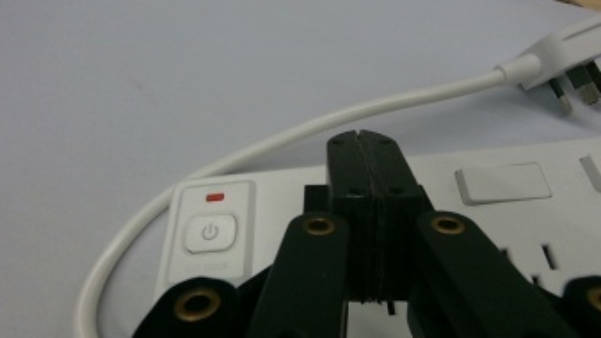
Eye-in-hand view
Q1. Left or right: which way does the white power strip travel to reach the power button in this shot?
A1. Left

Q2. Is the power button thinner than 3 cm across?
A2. Yes

